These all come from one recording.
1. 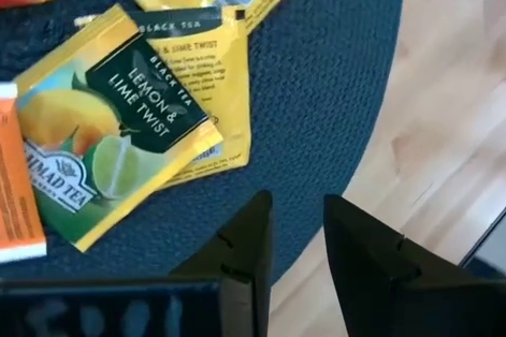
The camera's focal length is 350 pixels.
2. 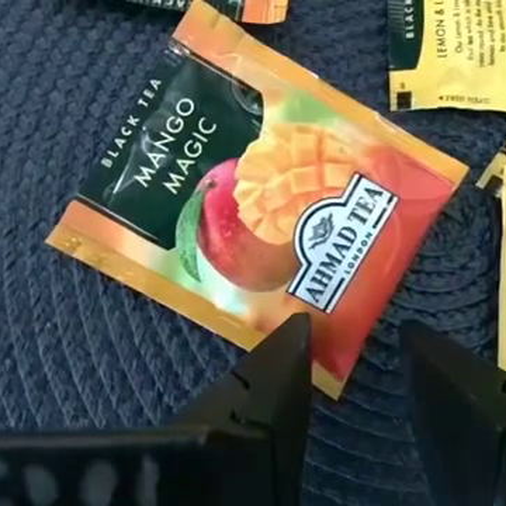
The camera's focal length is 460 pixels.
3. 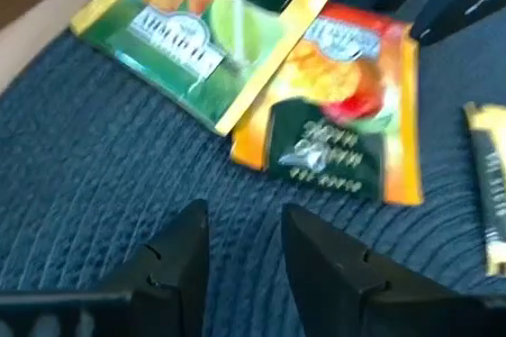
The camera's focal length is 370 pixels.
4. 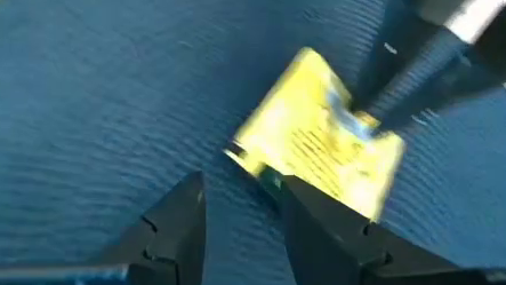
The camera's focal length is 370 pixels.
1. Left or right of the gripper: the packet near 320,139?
Right
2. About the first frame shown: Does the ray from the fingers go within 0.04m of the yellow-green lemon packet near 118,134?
No
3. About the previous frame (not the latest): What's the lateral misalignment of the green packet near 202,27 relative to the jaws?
0.015m to the left
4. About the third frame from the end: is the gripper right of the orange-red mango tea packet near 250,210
Yes
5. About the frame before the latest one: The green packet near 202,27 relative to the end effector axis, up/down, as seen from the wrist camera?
0.053m up
